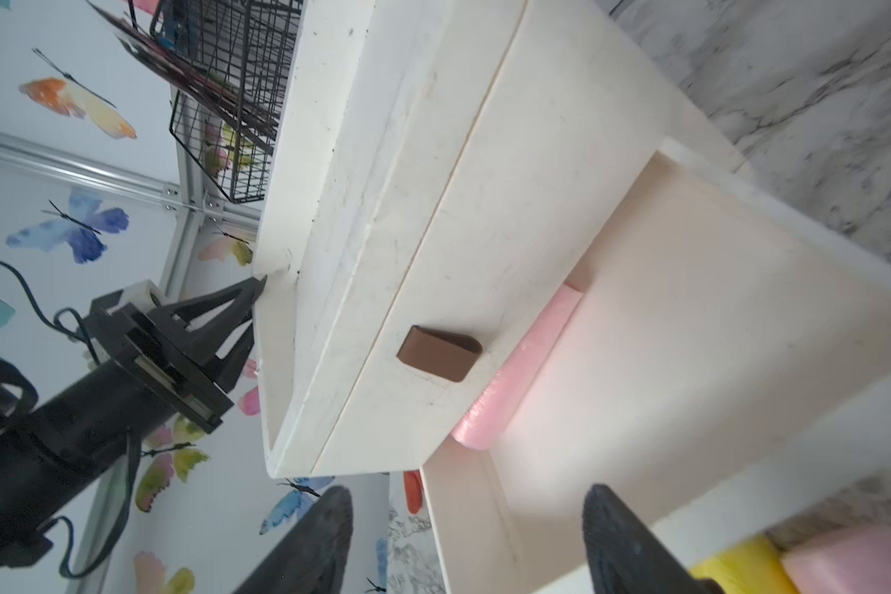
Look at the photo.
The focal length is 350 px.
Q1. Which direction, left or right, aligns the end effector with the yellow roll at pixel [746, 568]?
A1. Right

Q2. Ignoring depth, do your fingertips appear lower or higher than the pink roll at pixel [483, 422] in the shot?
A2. Lower

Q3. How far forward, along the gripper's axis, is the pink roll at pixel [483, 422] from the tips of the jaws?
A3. Approximately 12.7 centimetres

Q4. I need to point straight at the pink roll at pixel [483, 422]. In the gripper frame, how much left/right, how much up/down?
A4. Right: 1.8 centimetres, down: 9.0 centimetres

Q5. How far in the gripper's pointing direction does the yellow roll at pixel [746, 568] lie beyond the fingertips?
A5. Approximately 4.6 centimetres

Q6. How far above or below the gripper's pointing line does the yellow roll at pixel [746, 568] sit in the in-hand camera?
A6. Down: 10.9 centimetres

